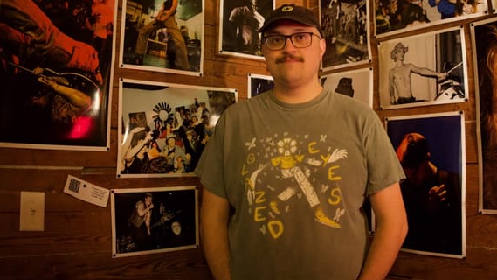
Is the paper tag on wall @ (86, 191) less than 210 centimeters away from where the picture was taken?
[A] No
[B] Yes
[B]
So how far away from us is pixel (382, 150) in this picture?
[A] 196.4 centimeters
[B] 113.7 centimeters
[B]
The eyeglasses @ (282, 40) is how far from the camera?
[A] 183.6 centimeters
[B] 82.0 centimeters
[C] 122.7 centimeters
[C]
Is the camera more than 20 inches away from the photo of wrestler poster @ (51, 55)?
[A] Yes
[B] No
[A]
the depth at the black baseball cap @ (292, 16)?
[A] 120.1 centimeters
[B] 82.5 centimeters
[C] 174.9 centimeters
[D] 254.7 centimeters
[A]
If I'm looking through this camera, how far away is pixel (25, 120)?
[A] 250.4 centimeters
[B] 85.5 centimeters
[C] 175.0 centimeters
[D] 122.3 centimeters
[D]
